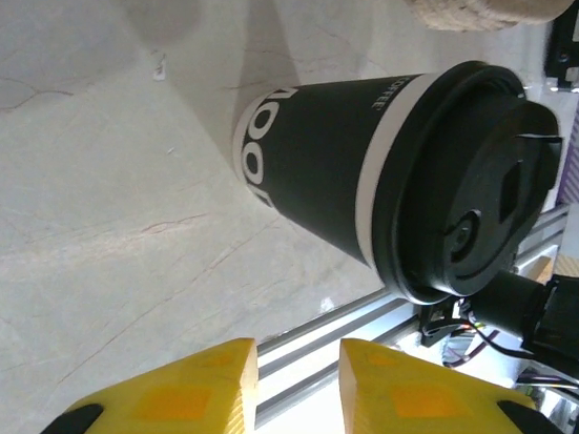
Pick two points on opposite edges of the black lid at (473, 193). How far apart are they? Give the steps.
Real size ~ 7.5 cm
Opposite edges: (422, 297), (523, 96)
Apparent size = sqrt((523 - 422)**2 + (297 - 96)**2) = 225 px
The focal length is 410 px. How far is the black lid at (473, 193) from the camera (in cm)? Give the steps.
Depth = focal length * real size / apparent size = 410 * 7.5 / 225 = 13.7 cm
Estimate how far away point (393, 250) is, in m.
0.130
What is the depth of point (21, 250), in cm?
15.9
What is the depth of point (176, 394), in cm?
7.0
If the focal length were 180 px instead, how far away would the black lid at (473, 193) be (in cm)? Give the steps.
Depth = focal length * real size / apparent size = 180 * 7.5 / 225 = 6.0 cm
